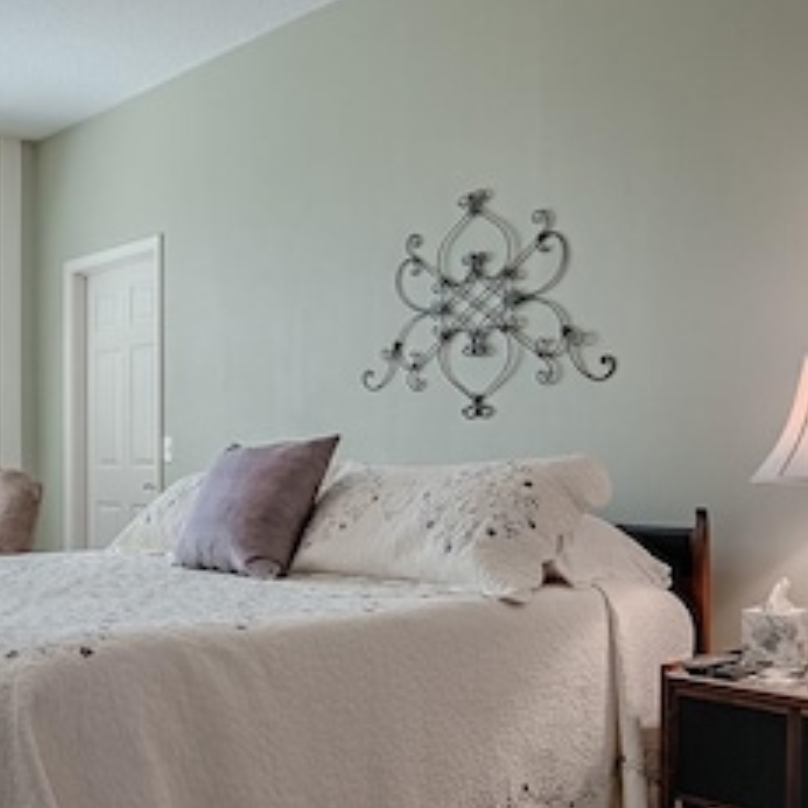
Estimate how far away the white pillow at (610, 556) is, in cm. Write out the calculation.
Edge pixels: (574, 529), (670, 589)
Actual size ≈ 28.9 cm
Size in the image = √((670 - 574)² + (589 - 529)²) = 113 px
Focal length ≈ 1220 px
Distance = focal length × actual size / size in the image = 1220 × 28.9 / 113 = 312.0 cm
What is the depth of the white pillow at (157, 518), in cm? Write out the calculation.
Edge pixels: (206, 473), (172, 564)
Actual size ≈ 31.9 cm
Size in the image = √((206 - 172)² + (564 - 473)²) = 97 px
Distance = focal length × actual size / size in the image = 1220 × 31.9 / 97 = 401.2 cm
